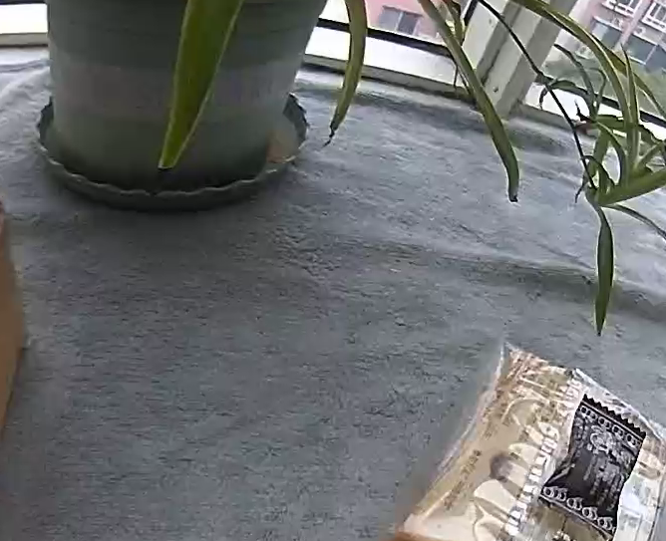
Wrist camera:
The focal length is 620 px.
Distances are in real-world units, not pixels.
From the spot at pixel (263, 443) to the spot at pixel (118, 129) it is 15.3 centimetres.
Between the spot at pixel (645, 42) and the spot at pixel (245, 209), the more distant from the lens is the spot at pixel (645, 42).
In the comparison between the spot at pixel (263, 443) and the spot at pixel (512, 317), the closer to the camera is the spot at pixel (263, 443).
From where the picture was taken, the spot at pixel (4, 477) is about 17.9 centimetres away.
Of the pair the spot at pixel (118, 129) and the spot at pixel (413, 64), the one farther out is the spot at pixel (413, 64).
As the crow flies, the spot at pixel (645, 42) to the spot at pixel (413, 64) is 20.8 centimetres.
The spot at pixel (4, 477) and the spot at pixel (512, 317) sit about 23.4 centimetres from each other.
